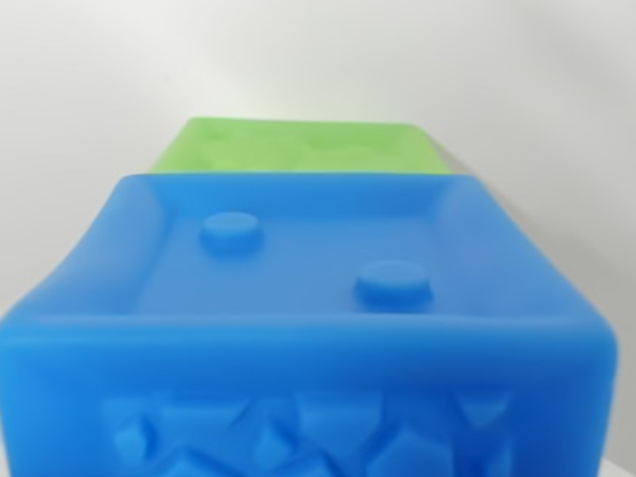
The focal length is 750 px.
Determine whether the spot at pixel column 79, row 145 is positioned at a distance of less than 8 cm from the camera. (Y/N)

N

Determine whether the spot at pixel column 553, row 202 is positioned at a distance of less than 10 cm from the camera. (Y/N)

N

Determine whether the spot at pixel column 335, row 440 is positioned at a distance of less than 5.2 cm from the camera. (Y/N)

N

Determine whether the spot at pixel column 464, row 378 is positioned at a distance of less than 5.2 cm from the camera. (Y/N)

N

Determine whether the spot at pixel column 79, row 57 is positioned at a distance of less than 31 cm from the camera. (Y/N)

Y

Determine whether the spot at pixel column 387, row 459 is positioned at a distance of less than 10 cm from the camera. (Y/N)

Y

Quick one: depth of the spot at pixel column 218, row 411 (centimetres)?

7.0 cm

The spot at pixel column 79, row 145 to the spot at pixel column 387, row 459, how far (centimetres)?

12.7 cm

